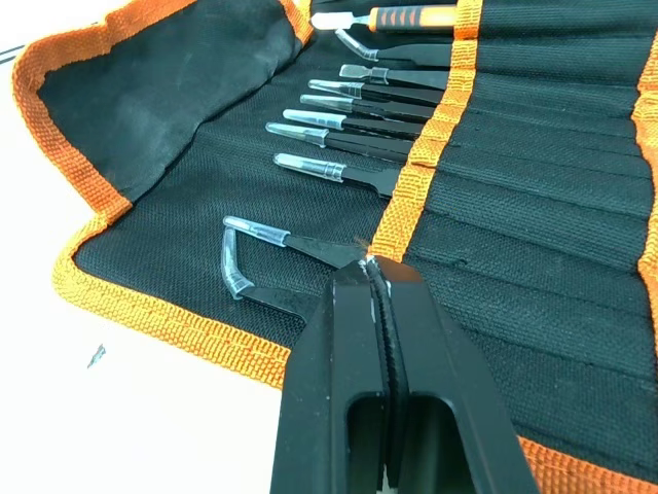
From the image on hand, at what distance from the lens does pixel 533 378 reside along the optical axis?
0.298 feet

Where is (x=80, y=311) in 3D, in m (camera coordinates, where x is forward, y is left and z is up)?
(0.110, 0.067, -0.016)

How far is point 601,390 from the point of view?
8.8 centimetres

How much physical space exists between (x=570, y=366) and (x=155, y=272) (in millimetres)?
108

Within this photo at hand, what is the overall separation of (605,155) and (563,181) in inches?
0.89

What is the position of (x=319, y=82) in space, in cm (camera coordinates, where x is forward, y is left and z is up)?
(18.4, 0.4, 7.6)

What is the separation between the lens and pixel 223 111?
0.574 ft

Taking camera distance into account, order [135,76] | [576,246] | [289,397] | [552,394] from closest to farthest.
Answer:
[289,397] → [552,394] → [576,246] → [135,76]

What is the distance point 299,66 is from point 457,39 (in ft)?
0.242

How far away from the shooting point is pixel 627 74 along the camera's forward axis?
0.501 ft

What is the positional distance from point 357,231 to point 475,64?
0.102 m

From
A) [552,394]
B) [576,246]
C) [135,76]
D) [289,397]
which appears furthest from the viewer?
[135,76]

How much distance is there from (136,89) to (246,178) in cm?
5.8

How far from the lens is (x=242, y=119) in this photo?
17.1 centimetres

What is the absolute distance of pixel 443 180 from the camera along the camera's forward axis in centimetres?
12.9

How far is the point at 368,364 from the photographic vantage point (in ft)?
0.202

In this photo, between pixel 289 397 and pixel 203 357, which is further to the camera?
pixel 203 357

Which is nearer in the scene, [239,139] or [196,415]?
[196,415]

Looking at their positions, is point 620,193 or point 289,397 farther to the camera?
point 620,193

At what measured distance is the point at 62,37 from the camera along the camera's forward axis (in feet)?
0.438

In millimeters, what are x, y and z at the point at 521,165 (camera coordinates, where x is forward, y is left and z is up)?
(130, -62, 27)

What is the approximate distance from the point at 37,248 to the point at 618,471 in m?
0.158

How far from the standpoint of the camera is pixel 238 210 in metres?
0.134
